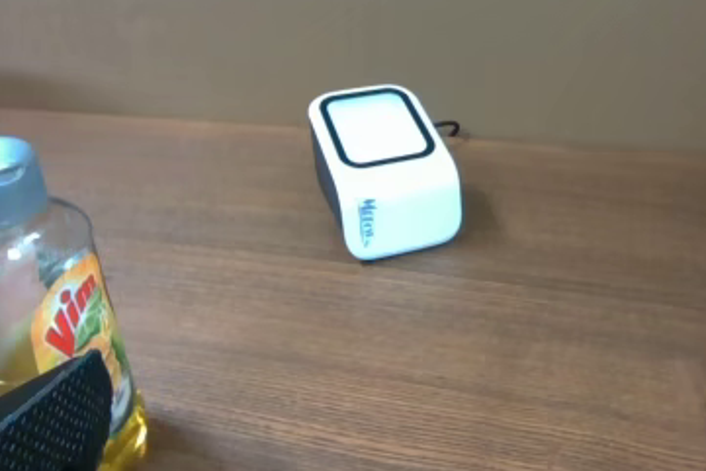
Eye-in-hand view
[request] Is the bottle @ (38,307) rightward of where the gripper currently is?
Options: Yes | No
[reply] No
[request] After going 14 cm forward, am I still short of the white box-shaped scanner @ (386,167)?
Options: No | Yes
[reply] Yes
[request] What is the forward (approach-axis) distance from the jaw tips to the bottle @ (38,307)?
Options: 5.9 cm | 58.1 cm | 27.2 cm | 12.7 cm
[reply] 12.7 cm
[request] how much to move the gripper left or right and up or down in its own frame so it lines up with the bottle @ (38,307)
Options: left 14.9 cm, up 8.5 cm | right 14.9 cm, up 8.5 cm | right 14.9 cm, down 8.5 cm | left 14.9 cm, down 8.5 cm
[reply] left 14.9 cm, down 8.5 cm
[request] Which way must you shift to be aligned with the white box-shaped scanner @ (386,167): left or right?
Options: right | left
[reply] left
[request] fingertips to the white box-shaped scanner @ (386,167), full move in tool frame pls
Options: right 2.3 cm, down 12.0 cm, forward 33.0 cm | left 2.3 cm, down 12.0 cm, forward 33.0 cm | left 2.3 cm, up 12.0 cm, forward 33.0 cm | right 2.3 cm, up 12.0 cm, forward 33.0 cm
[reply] left 2.3 cm, down 12.0 cm, forward 33.0 cm
